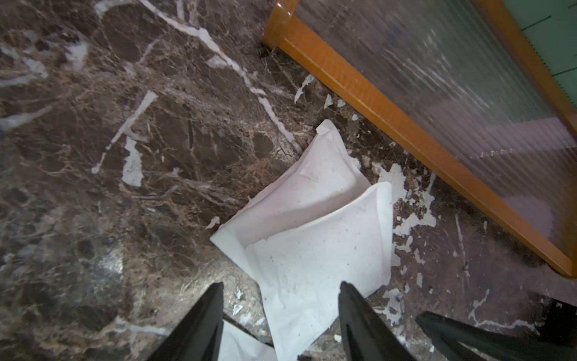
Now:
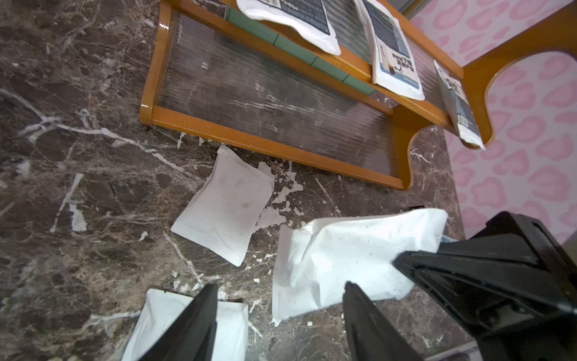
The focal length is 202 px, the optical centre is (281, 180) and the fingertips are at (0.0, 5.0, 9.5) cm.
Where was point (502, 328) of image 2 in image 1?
out of view
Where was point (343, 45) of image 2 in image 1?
out of view
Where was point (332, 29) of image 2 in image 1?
out of view
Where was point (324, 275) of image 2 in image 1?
out of view
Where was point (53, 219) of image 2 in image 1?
[100, 153]
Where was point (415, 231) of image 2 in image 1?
out of view
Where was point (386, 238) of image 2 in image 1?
out of view
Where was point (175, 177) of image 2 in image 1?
[279, 146]
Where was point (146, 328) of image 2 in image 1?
out of view
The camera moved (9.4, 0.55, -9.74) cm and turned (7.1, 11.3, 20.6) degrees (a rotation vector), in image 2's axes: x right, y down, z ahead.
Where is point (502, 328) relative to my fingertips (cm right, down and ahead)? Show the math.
Same point in image 1: out of view, so can't triangulate
Estimated depth: about 11.4 cm
Right of the camera: about 12.5 cm
Down from the camera: about 7.8 cm
Offset = (right, down, depth) - fingertips = (12.5, 7.8, 11.4) - (0.0, 5.0, 9.5) = (12.5, 2.8, 1.9) cm
Would closing now pinch that exact spot? no
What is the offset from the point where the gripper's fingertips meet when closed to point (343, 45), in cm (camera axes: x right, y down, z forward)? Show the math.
Same point in image 1: out of view, so can't triangulate
Estimated depth: about 20.7 cm
Right of the camera: about 6.4 cm
Down from the camera: about -12.9 cm
Offset = (right, down, depth) - fingertips = (6.4, -12.9, 20.7) - (0.0, 5.0, 9.5) = (6.4, -17.9, 11.2) cm
Would closing now pinch that exact spot? no
